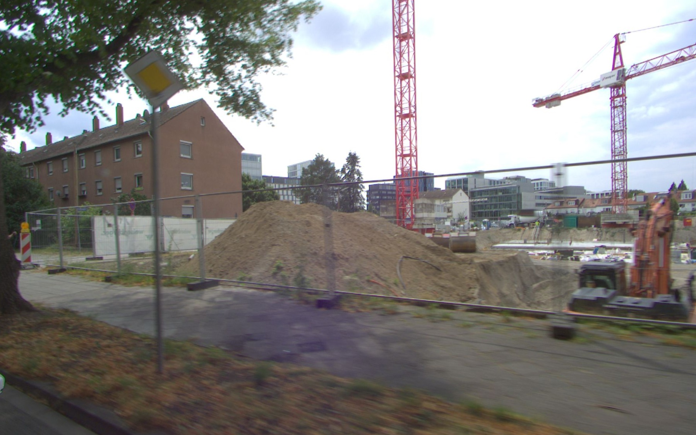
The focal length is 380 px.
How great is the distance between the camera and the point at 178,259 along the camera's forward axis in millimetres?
18375

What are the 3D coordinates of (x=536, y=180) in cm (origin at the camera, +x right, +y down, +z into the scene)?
(230, -43, 471)

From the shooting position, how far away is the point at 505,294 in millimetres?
18513

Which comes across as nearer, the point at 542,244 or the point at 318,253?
the point at 318,253

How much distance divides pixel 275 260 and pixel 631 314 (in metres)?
10.2

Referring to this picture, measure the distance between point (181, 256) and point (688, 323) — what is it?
62.1ft

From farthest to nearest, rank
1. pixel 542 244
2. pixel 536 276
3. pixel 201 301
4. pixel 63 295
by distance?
pixel 542 244, pixel 536 276, pixel 63 295, pixel 201 301

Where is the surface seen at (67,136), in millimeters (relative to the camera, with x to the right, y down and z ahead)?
(-38873, -10753, 52203)

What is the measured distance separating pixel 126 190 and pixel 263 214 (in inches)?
982

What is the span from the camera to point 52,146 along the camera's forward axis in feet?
161

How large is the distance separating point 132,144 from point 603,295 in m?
35.8

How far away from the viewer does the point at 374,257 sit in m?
15.6

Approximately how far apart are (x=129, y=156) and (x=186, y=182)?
521cm

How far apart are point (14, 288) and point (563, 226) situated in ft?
26.0

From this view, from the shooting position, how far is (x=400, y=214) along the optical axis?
46.3m

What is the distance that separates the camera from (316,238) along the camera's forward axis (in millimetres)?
15026

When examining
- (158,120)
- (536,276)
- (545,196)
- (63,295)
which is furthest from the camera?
(536,276)

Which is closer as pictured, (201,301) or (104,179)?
(201,301)

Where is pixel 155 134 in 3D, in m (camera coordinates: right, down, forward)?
(-1.85, -0.76, 3.65)

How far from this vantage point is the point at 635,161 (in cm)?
428

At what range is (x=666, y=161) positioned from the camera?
4177 mm

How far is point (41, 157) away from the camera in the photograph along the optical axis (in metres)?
43.7

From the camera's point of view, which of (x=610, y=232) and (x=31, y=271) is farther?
(x=610, y=232)
